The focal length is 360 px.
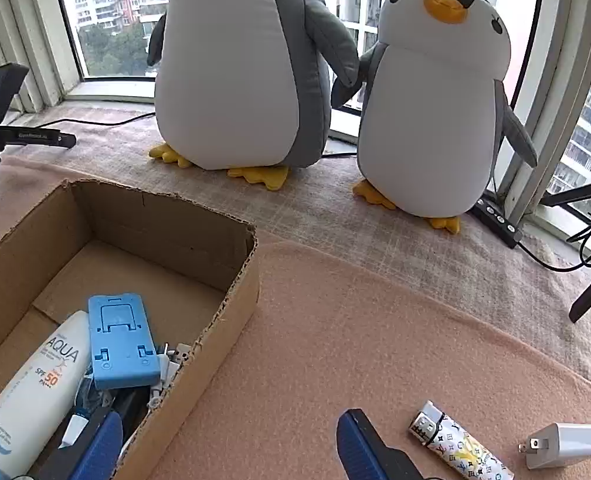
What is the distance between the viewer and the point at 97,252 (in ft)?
0.845

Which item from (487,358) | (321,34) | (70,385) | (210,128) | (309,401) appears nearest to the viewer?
(70,385)

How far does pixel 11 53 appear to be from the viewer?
404 mm

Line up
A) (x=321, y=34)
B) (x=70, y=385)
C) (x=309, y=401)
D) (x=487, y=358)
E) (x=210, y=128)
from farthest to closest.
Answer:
(x=210, y=128), (x=321, y=34), (x=487, y=358), (x=309, y=401), (x=70, y=385)

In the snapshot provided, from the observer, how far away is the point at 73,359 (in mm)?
169

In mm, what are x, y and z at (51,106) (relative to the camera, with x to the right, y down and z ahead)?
(-403, -262, 503)

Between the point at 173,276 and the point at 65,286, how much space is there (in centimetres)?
8.7

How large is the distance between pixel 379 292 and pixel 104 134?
387mm

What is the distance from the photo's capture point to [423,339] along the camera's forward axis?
0.761 feet

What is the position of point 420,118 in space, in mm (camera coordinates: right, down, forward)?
(99, -97, 260)

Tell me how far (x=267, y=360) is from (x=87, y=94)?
1.740ft

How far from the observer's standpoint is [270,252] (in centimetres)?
27.4

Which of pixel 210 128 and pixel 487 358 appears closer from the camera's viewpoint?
pixel 487 358

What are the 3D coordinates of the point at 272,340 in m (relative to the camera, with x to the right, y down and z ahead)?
(-0.014, 0.063, 0.222)

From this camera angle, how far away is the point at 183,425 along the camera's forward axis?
177 millimetres

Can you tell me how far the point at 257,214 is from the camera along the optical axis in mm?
308

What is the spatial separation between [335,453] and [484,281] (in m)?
0.194

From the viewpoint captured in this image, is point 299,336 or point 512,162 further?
point 512,162

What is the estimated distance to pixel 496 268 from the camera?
291mm

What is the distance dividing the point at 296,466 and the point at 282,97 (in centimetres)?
27.0

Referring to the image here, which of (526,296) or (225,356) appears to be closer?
(225,356)

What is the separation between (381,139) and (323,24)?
0.351ft

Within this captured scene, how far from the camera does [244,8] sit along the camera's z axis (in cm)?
24.4
